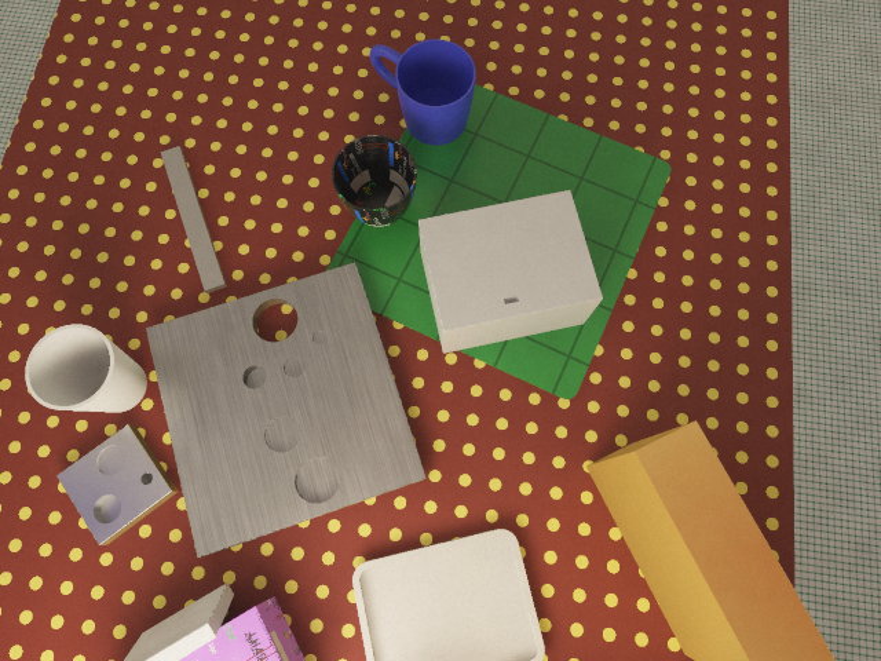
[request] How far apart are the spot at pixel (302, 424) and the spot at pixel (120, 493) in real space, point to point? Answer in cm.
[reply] approx. 16.3cm
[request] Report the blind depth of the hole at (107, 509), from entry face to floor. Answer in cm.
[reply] approx. 1.2cm
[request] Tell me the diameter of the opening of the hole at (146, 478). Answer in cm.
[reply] approx. 1.0cm
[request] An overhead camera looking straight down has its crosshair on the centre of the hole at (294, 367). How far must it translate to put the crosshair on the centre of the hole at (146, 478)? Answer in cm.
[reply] approx. 15.6cm
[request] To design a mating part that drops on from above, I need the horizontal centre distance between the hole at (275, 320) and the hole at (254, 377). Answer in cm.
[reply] approx. 5.5cm
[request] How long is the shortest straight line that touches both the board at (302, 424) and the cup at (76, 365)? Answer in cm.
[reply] approx. 1.3cm
